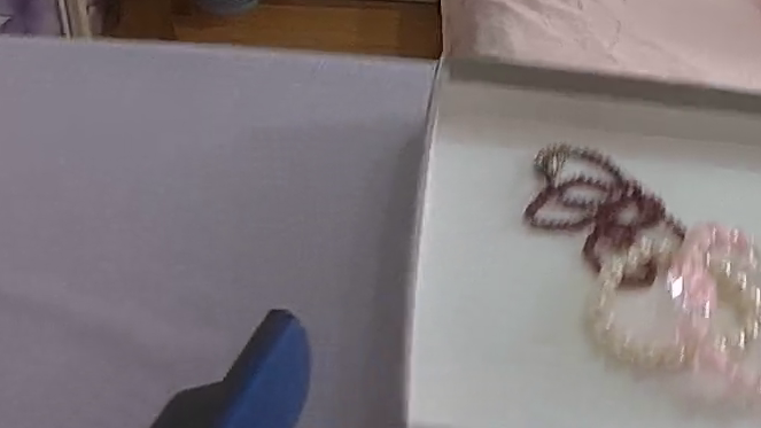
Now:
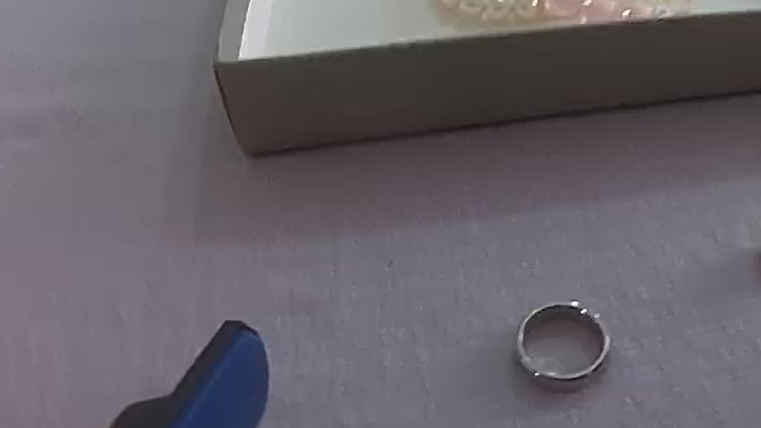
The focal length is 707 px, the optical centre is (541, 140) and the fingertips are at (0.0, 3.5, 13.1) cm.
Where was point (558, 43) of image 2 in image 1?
out of view
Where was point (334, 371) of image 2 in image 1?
out of view
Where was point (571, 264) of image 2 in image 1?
out of view
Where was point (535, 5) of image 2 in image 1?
[683, 360]
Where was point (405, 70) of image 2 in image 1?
out of view
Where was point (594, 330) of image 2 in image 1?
out of view
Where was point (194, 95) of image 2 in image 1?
[346, 386]
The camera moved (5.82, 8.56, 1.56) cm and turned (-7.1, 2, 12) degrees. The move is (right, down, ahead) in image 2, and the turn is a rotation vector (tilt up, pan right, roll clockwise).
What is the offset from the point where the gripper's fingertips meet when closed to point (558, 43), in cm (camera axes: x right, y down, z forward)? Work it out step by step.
Same point in image 1: out of view, so can't triangulate
Estimated depth ≈ 19.4 cm
Right of the camera = (x − centre x) × depth ÷ focal length = (558 − 541) × 19.4 ÷ 707 = 0.5 cm
Down from the camera = (y − centre y) × depth ÷ focal length = (43 − 140) × 19.4 ÷ 707 = -2.7 cm
Offset = (right, down, depth) − fingertips = (0.5, -2.7, 19.4) − (0.0, 3.5, 13.1) = (0.5, -6.2, 6.3) cm
Is that point where the fingertips would close? no
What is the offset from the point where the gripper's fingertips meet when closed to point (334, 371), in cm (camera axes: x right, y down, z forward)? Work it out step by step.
Same point in image 1: out of view, so can't triangulate
Estimated depth ≈ 15.1 cm
Right of the camera ≈ -4.7 cm
Down from the camera ≈ 5.3 cm
Offset = (right, down, depth) − fingertips = (-4.7, 5.3, 15.1) − (0.0, 3.5, 13.1) = (-4.7, 1.8, 2.0) cm
Is that point where the fingertips would close? no
